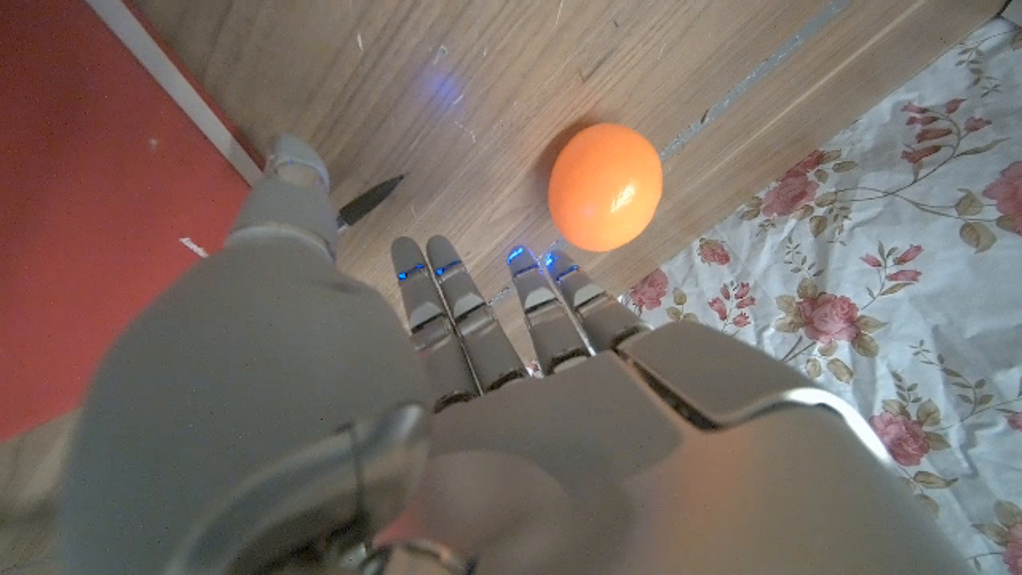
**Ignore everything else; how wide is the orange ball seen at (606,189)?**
69 mm.

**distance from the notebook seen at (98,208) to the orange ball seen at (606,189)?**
221 mm.

